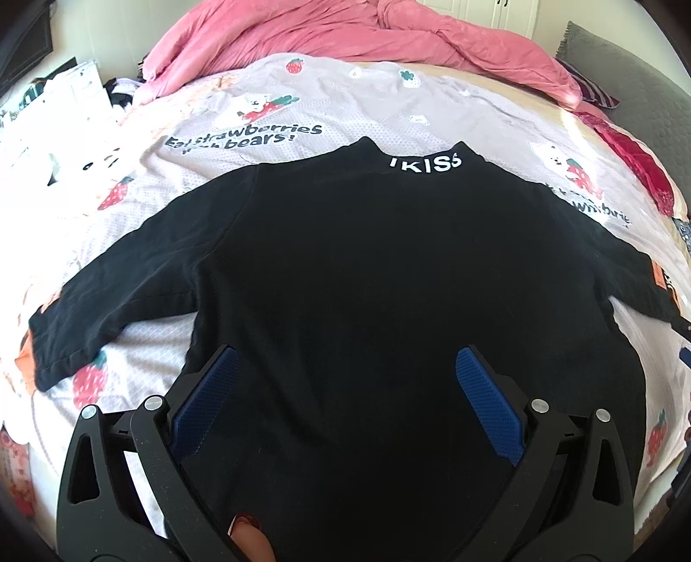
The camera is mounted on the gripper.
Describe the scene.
A black top with white lettering on its collar is spread out on a bed with a pale, strawberry-patterned sheet. A pink blanket is bunched up at the far side, and a grey cushion or headboard is at the right. Dark gripper jaws with blue pads are in the foreground.
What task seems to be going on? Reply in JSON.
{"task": "handling or folding a black long-sleeved top laid out on a bed"}
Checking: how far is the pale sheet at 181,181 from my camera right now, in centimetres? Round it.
About 26 cm.
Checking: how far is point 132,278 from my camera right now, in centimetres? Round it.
About 19 cm.
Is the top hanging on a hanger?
No, it's lying flat.
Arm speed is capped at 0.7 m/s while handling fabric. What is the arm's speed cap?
0.7 m/s
